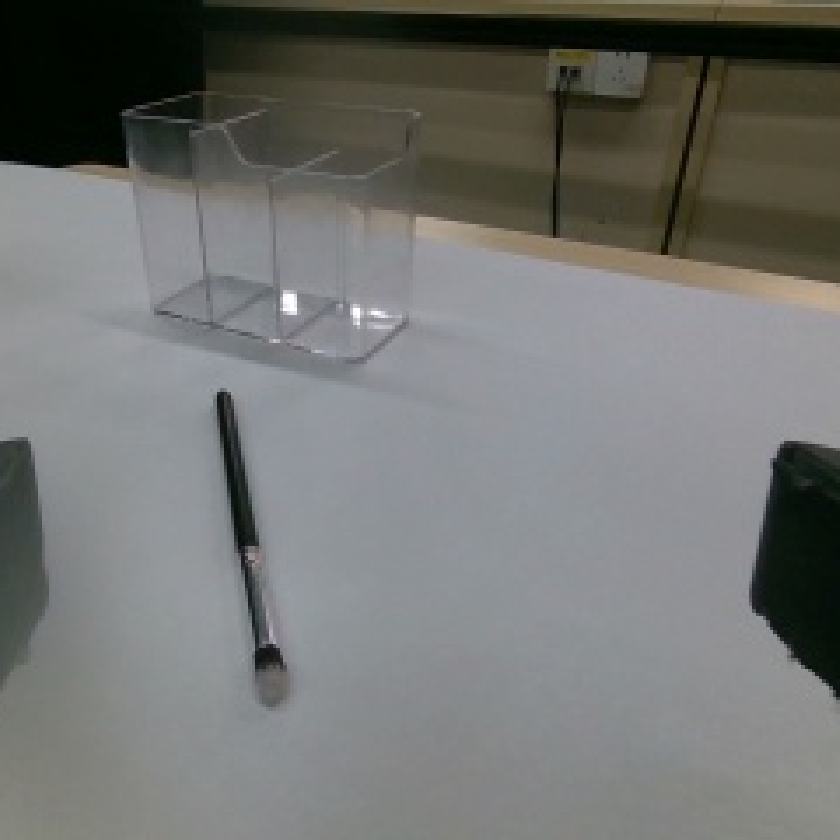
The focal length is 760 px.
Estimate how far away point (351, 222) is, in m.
0.311
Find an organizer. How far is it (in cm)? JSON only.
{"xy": [274, 180], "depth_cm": 31.9}
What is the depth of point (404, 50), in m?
1.487
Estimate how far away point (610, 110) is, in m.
1.368
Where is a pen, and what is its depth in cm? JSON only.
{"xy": [274, 684], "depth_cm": 19.9}
